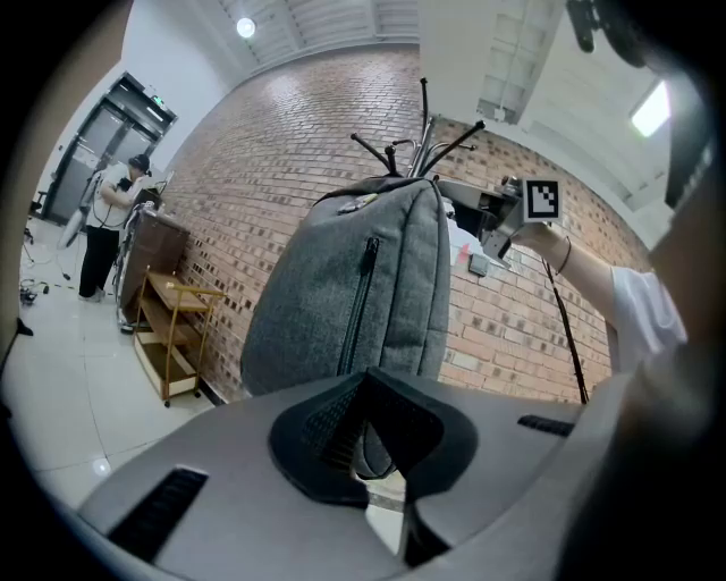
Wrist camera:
Prompt: Which of the two, the surface at <458, 157> or the grey bag near <352, 305>, is further from the camera? Answer in a sentence.
Response: Comparing how far the surface at <458, 157> and the grey bag near <352, 305> are from the camera, the farther is the surface at <458, 157>.

Prompt: how much further is the surface at <278, 168> than the surface at <479, 191> from the cam
Report lengths in cm. A rough figure will do. Answer in a sentence.
Response: The depth of the surface at <278, 168> minus the depth of the surface at <479, 191> comes out to 78 centimeters.

Prompt: How far from the camera would you say the surface at <508, 322> is? Report lengths in cm. A rough figure will do. Answer in a sentence.
Response: Along the camera's viewing axis, the surface at <508, 322> is 62 centimeters out.

